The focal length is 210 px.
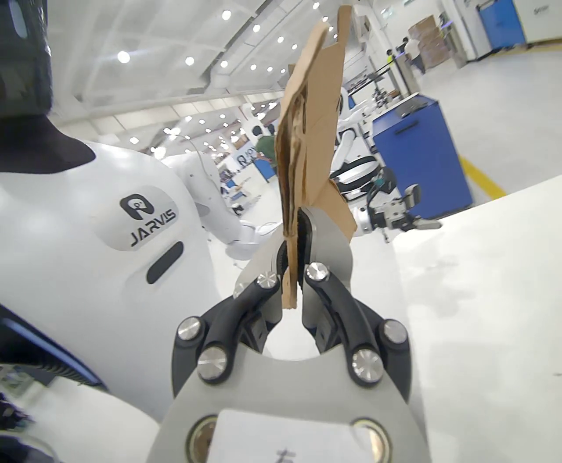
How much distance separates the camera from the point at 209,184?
1.473 ft

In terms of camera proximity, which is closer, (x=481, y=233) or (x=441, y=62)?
(x=481, y=233)

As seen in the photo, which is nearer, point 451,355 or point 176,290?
point 176,290

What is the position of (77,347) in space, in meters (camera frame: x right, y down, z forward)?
(-0.203, 0.117, 0.182)

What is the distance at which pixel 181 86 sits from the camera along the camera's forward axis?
16.283 ft

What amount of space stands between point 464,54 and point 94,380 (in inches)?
267.63

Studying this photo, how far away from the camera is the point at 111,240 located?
19.9 cm

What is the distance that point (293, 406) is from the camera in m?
0.051

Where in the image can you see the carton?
(306, 131)

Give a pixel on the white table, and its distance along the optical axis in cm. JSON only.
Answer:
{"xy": [482, 262], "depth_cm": 49.7}

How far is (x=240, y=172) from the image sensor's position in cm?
541.0

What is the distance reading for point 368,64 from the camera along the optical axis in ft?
17.437

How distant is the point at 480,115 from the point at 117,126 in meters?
6.267

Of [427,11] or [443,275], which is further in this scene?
[427,11]

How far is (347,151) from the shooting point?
249.2 cm

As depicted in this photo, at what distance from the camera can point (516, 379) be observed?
1.013ft

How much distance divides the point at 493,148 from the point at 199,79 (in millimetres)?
6060

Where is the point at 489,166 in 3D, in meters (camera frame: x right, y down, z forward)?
(1.655, -0.478, 1.729)

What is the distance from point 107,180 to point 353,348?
283 millimetres
